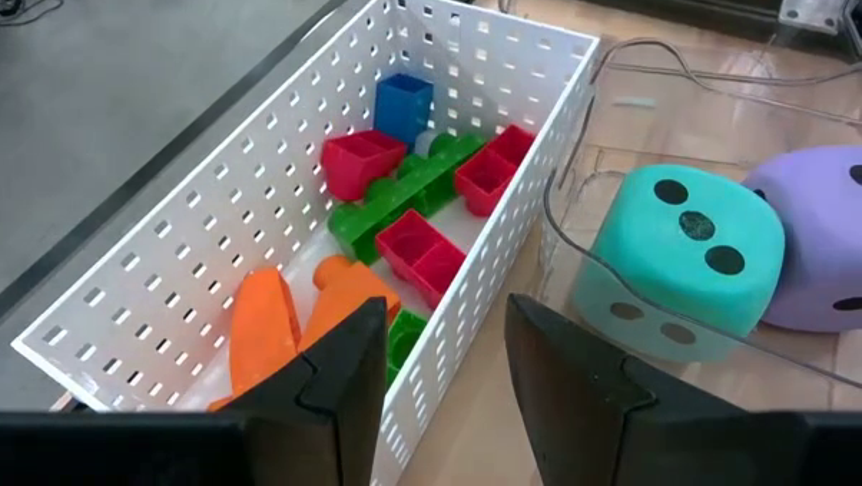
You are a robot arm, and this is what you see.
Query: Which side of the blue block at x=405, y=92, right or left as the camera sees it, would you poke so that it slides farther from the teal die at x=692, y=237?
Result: right
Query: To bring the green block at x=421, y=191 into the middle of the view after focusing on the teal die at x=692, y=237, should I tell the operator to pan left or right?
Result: left
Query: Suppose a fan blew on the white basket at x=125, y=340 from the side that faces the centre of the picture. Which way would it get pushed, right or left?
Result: left
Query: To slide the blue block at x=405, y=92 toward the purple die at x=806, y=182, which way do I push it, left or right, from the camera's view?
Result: right
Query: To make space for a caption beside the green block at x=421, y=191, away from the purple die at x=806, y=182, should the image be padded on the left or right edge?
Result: left
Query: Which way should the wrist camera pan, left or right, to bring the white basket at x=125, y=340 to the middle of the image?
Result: left
